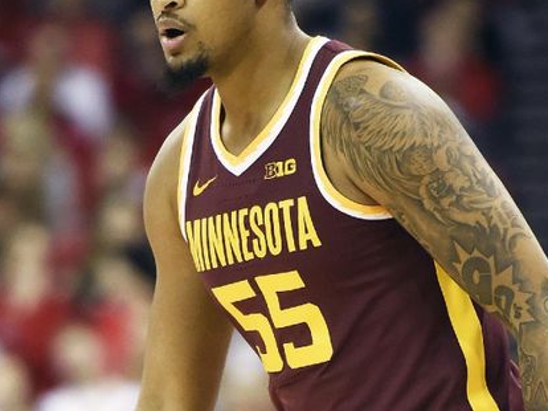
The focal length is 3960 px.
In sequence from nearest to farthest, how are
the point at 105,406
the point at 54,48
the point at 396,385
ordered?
1. the point at 396,385
2. the point at 105,406
3. the point at 54,48

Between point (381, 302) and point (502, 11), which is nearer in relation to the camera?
point (381, 302)

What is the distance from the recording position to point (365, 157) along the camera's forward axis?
24.6 feet

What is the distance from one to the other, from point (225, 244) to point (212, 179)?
0.20 m

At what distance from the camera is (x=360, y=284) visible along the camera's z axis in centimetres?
782

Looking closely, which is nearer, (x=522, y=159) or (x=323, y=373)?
(x=323, y=373)

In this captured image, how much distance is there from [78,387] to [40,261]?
147cm

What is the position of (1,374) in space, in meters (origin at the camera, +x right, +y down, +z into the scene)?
(-1.25, 0.77, 18.18)

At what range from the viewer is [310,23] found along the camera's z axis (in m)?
22.8

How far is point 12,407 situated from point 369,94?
10.5 meters

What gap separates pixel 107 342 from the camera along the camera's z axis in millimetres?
18877

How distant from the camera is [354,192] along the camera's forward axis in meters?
7.72

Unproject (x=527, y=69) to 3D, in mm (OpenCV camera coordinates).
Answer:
(1614, -864, 25198)

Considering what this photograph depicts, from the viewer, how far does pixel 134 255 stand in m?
20.0

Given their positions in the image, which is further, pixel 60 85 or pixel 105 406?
pixel 60 85

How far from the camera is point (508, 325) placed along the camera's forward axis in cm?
726

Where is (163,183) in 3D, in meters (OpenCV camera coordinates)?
(-0.24, -0.05, 8.57)

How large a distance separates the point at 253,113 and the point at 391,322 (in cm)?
58

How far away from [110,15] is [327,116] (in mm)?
16166

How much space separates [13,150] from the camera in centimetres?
2065

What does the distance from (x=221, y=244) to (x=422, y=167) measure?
34.9 inches

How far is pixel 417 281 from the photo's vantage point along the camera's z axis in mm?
7835

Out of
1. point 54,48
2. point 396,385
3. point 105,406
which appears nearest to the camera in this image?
point 396,385
